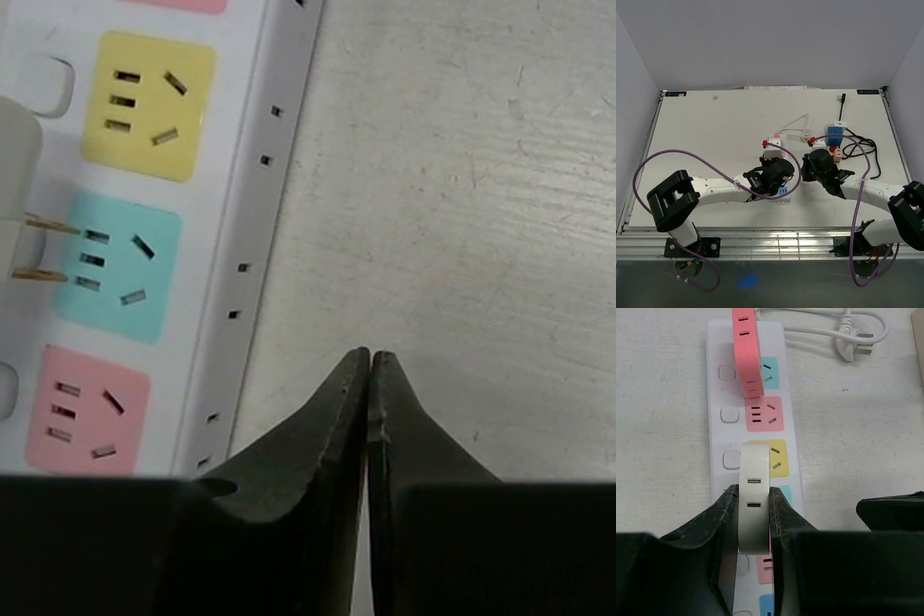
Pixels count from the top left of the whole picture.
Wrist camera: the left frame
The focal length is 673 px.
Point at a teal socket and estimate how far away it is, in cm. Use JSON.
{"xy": [113, 273], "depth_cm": 17.4}
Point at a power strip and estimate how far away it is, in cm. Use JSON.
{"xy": [281, 116], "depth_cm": 17.8}
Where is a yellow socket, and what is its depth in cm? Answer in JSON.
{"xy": [159, 105], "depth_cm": 16.9}
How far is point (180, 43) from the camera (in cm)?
16.7
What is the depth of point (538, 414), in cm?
17.8
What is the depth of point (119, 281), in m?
0.174
